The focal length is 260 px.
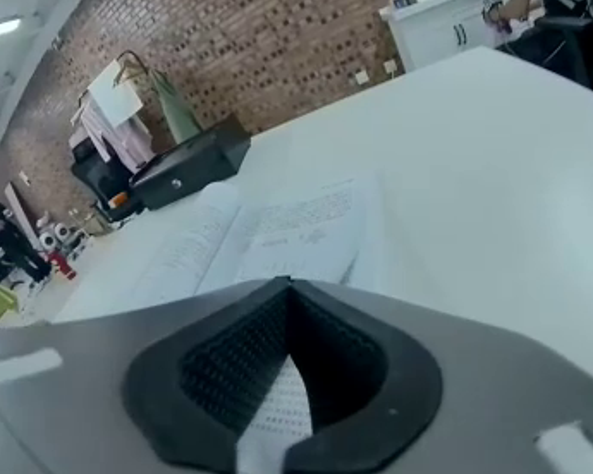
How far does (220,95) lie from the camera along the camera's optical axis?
2.024 meters

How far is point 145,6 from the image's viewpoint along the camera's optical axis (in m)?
1.439

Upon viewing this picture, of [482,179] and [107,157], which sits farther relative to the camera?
[107,157]

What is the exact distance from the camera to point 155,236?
42.1cm

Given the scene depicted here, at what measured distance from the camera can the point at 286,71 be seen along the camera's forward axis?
1.783m

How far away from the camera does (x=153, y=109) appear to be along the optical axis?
2221 millimetres

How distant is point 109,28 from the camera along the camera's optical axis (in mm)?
1600

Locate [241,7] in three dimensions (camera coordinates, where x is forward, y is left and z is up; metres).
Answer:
(1.424, 0.434, 1.708)

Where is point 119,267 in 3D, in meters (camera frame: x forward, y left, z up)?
(0.399, 0.292, -0.066)

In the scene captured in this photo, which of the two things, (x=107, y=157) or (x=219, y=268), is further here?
(x=107, y=157)

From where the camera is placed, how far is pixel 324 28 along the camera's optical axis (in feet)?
4.865

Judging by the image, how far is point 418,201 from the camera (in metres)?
0.211

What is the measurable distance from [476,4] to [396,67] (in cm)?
78.6

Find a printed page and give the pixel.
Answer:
(277, 411)

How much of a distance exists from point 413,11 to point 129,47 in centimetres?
249.8

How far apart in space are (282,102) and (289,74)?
10.20 inches

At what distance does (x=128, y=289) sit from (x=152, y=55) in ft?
8.220

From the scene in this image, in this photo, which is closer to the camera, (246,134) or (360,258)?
(360,258)
